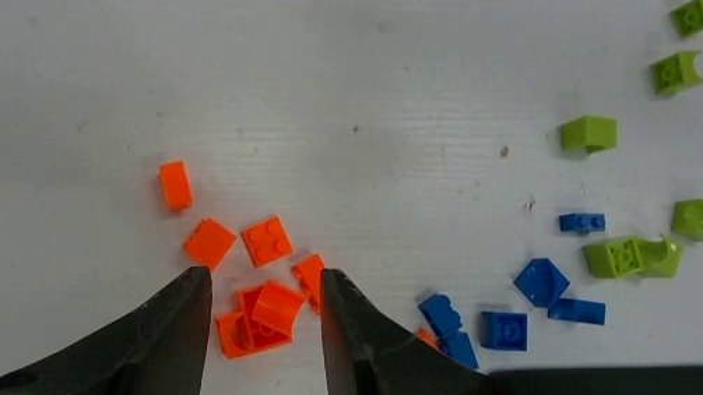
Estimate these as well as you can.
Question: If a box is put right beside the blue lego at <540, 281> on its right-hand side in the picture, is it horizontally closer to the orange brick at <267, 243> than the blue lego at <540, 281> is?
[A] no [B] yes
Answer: [A] no

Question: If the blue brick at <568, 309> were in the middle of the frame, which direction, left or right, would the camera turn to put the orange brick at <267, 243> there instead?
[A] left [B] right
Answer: [A] left

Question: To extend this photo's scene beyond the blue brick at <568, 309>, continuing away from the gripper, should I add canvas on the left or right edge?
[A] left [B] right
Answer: [B] right

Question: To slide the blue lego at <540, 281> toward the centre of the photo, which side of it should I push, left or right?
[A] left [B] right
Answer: [B] right

